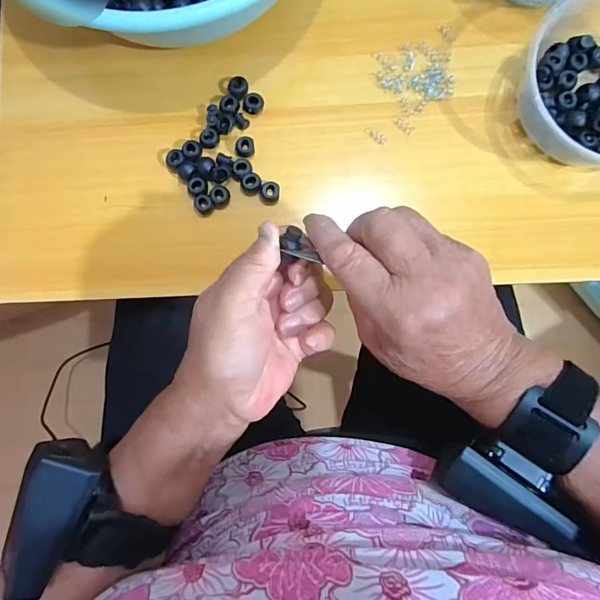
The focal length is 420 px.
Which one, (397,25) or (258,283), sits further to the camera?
(397,25)

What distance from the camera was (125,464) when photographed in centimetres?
24.5

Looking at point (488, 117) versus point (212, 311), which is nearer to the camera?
point (212, 311)

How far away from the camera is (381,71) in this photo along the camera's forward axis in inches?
14.39

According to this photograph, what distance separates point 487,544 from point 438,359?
96 mm

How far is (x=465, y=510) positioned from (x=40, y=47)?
52.1cm

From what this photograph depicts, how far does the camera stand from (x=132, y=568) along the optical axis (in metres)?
0.245

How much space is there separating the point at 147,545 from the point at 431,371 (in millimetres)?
191

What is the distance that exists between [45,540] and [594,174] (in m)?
0.469

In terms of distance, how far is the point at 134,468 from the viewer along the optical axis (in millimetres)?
242

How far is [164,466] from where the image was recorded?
0.801 feet

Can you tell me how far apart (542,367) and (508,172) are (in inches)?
7.65

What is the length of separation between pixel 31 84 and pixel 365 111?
30.3cm

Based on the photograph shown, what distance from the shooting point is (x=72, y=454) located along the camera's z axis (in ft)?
0.729

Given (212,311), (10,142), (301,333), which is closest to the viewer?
(212,311)

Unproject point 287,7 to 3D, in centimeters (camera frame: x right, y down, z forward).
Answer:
(-1.2, -27.0, 36.8)

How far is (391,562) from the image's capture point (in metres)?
0.220

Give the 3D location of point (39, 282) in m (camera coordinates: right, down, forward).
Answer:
(-0.229, -0.017, 0.351)

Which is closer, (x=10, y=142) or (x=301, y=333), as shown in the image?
(x=301, y=333)

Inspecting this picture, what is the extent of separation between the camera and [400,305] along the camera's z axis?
0.704ft

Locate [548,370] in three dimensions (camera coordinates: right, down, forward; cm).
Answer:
(13.4, 3.7, 24.9)

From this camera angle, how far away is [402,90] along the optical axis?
0.365m

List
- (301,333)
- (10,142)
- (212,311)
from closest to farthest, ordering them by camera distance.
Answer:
(212,311) → (301,333) → (10,142)
